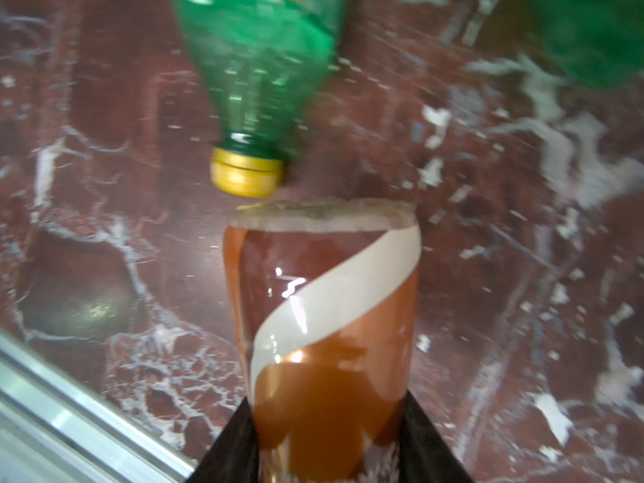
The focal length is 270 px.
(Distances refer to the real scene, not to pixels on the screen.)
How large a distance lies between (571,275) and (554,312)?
1.8 centimetres

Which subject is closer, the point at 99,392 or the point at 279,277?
the point at 279,277

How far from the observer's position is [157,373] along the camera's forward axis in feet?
0.573

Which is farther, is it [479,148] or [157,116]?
[157,116]

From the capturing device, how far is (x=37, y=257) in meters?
0.178

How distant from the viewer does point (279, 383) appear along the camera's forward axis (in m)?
0.064

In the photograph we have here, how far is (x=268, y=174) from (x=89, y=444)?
0.736ft

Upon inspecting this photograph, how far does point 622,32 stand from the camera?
0.364 ft

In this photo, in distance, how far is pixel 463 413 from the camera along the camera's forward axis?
14.5 centimetres

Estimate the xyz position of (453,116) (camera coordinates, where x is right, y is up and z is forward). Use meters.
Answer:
(0.061, 0.054, 0.126)

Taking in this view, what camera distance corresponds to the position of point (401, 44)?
126mm

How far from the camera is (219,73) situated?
0.326 feet

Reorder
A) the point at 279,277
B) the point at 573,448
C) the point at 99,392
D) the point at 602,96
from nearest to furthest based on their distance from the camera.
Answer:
the point at 279,277
the point at 602,96
the point at 573,448
the point at 99,392

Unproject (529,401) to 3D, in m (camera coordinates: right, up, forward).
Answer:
(0.107, -0.077, 0.138)

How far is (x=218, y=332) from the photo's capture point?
0.535 feet

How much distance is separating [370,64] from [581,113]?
9.5 centimetres

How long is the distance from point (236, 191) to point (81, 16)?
134 millimetres
